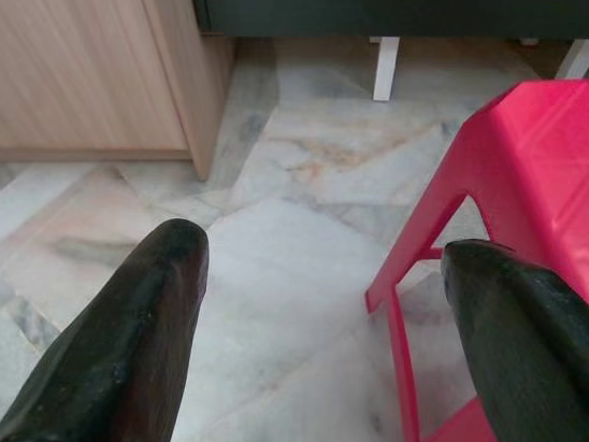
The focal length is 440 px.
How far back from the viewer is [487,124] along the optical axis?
0.347m

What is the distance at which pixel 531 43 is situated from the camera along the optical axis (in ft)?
3.785

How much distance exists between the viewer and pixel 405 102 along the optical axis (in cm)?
102.8

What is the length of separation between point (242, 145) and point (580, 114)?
2.342ft

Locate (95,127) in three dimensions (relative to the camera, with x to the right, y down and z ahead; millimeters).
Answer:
(-363, -169, 785)

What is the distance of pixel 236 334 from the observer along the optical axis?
2.307 feet

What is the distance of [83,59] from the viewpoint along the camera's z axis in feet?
2.201

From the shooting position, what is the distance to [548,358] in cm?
6.3

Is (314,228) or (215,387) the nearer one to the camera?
(215,387)

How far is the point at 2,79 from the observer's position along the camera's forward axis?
2.319ft

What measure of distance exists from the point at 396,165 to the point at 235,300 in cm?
43.8

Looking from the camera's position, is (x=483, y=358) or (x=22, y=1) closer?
(x=483, y=358)

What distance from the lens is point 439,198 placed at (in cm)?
43.8

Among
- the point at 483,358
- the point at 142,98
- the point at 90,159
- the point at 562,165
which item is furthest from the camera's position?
the point at 90,159

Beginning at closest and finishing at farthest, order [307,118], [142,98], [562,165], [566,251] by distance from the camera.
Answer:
[566,251] → [562,165] → [142,98] → [307,118]

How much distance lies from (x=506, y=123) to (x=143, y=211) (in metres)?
0.697

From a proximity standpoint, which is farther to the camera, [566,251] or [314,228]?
[314,228]

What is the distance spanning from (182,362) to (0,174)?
1034mm

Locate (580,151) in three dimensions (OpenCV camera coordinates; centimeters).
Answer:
(20.5, -5.0, 30.9)

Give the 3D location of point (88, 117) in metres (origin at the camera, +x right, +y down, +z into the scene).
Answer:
(-0.366, -0.183, 0.767)

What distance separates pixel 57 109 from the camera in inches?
29.70

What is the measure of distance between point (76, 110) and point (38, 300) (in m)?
0.337

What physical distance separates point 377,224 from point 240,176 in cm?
29.8
